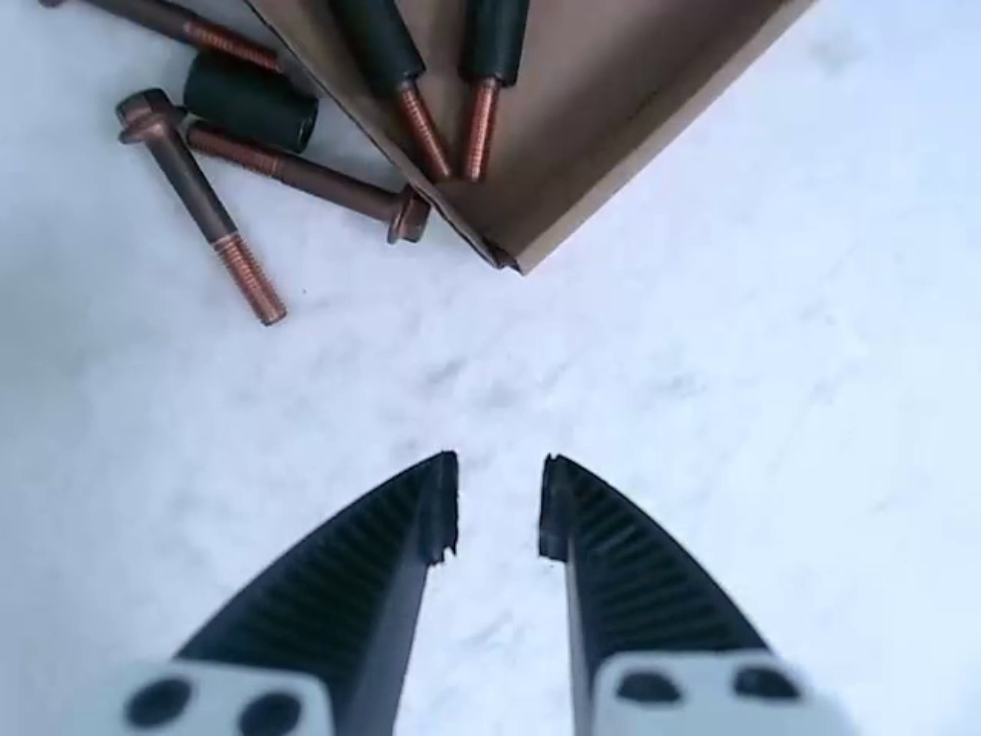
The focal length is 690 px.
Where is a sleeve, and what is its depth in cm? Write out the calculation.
Pixel: (249, 98)
Edge pixels: (238, 137), (261, 69)
Apparent size = √((261 - 238)² + (137 - 69)²) = 72 px
Actual size ≈ 2.1 cm
Depth = focal length × actual size / apparent size = 690 × 2.1 / 72 = 20.1 cm
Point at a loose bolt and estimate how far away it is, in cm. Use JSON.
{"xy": [207, 206], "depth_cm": 21.1}
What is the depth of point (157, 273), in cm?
22.0
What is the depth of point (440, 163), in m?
0.223
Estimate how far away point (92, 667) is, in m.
0.239
